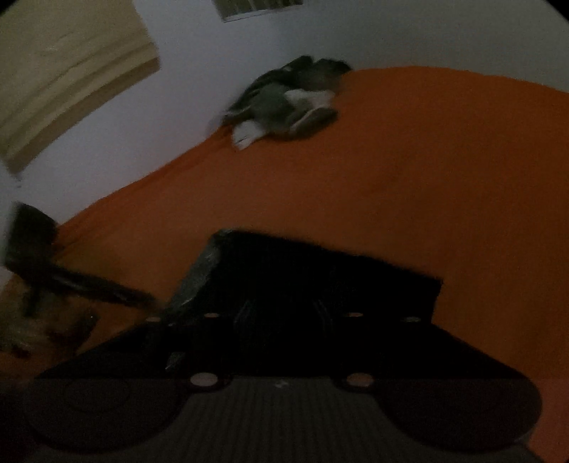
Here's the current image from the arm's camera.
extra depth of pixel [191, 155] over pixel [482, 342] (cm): 62
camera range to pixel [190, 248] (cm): 44
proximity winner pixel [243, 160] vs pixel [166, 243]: pixel [166, 243]
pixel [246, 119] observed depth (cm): 74
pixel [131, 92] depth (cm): 66
